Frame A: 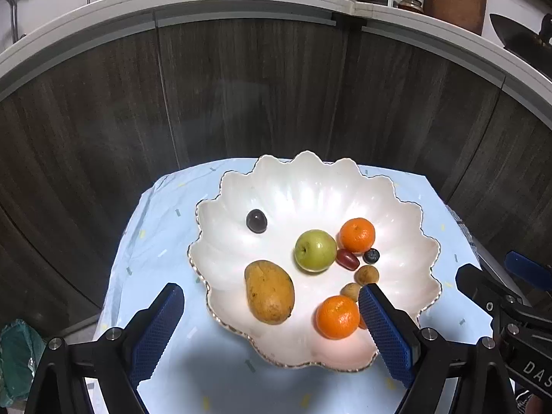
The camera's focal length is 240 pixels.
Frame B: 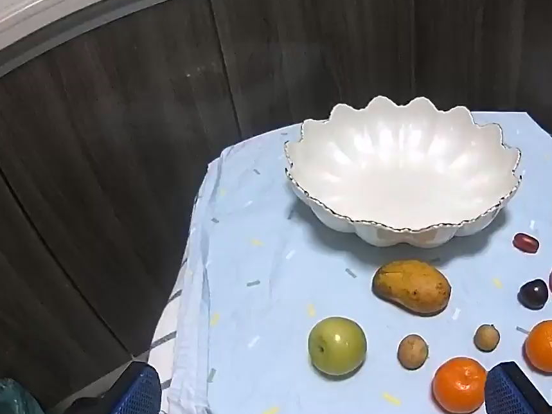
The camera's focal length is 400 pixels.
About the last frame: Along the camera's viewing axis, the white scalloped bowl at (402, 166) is 21 inches out.
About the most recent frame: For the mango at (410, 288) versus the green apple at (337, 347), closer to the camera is the green apple.
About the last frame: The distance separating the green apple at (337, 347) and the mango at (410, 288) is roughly 4 inches.
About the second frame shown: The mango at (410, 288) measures 2 inches across.
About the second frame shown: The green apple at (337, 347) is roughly 2 inches across.
